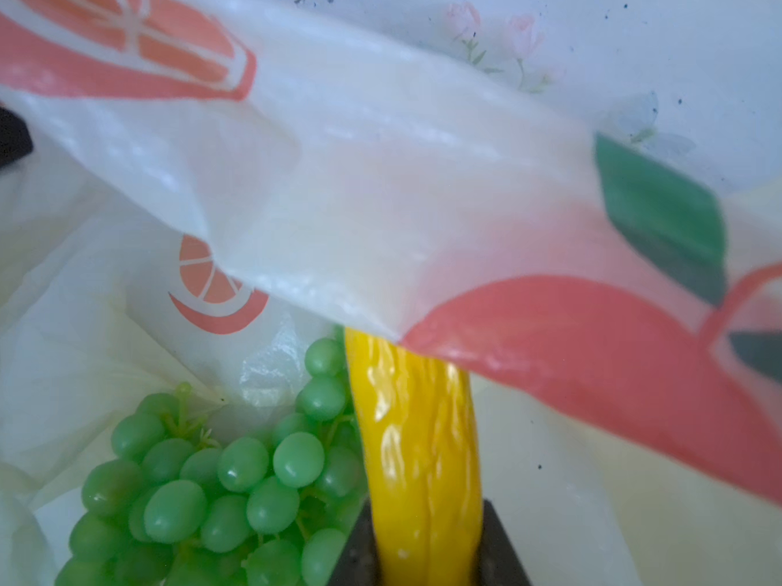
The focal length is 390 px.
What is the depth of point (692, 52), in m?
0.23
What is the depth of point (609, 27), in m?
0.24
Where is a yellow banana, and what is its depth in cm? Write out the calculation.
Location: (418, 432)
Edges: (368, 482), (480, 469)
Size in the image = √((480 - 368)² + (482 - 469)²) = 113 px
True size ≈ 2.1 cm
Distance from the camera = focal length × true size / size in the image = 390 × 2.1 / 113 = 7.2 cm
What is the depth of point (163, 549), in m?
0.13
